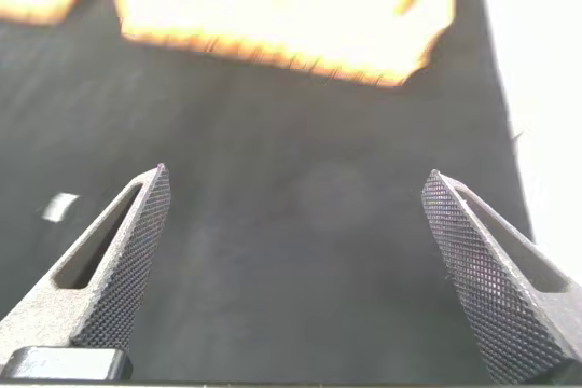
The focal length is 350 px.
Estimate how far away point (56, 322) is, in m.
0.074
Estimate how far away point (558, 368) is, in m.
0.071
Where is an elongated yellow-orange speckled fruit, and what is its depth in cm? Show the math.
Location: (360, 41)
Edge pixels: (155, 43), (432, 43)
Size in the image = 432 - 155 = 277 px
Actual size ~ 35.2 cm
Distance = focal length * actual size / size in the image = 350 * 35.2 / 277 = 44.5 cm
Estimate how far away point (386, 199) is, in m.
0.372
